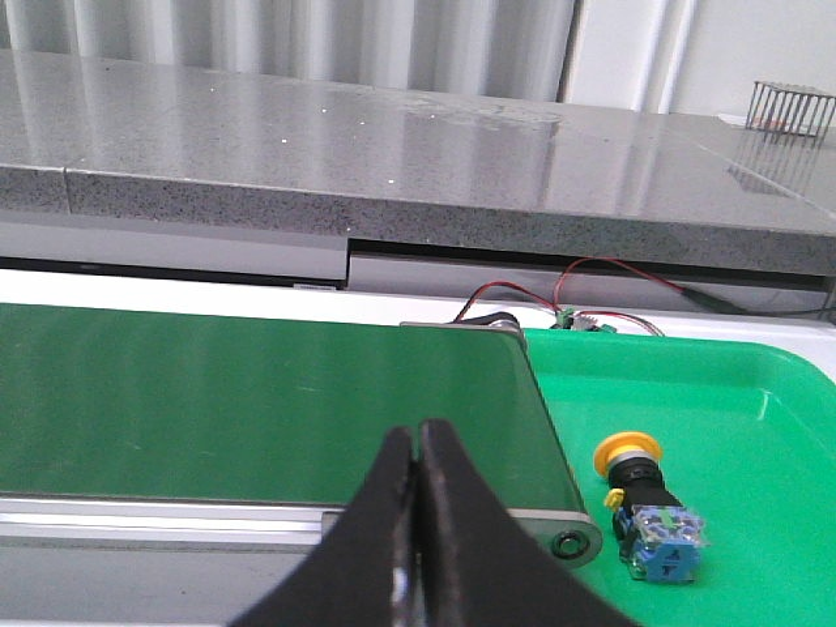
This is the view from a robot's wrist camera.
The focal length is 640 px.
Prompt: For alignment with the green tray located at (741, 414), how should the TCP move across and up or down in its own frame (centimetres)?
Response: right by 22.5, down by 16.5

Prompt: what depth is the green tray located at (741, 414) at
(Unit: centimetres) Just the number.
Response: 45.5

